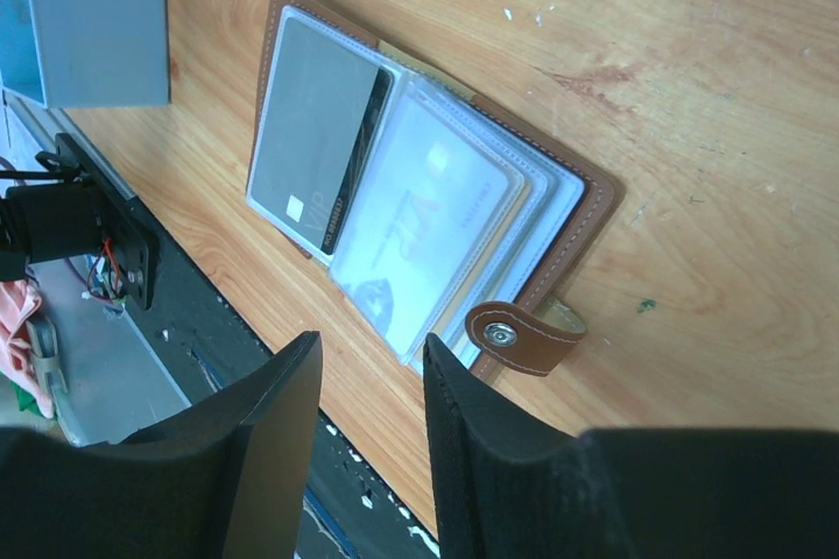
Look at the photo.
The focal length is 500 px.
### Consider the grey credit card. Is the card holder located at 500,317 to its right or its left in the image?
Right.

### Up or down: where is the card holder located at 500,317 in the image relative to the grey credit card?
Down.

### Picture the gripper moving 0.2 meters forward the way it points: would its fingertips end up short of the grey credit card?
Nope.

